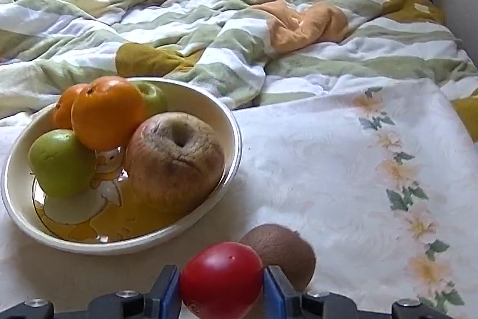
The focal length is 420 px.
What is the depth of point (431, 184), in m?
0.318
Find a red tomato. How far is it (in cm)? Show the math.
Position in the image: (221, 281)
Edge pixels: (190, 259), (254, 302)
Span in pixels = √((254 − 190)² + (302 − 259)²) = 77 px
Real span ≈ 2.5 cm
Depth = focal length × real span / span in pixels = 420 × 2.5 / 77 = 13.6 cm
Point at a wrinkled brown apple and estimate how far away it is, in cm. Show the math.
Position in the image: (174, 160)
Edge pixels: (151, 207), (196, 117)
Span in pixels = √((196 − 151)² + (207 − 117)²) = 101 px
Real span ≈ 7.0 cm
Depth = focal length × real span / span in pixels = 420 × 7.0 / 101 = 29.1 cm
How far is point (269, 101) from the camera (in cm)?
70.8
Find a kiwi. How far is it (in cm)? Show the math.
Position in the image: (280, 246)
Edge pixels: (257, 226), (311, 278)
Span in pixels = √((311 − 257)² + (278 − 226)²) = 75 px
Real span ≈ 4.6 cm
Depth = focal length × real span / span in pixels = 420 × 4.6 / 75 = 25.8 cm
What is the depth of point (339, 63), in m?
0.792
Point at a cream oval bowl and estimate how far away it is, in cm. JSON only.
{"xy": [17, 182], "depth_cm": 31.1}
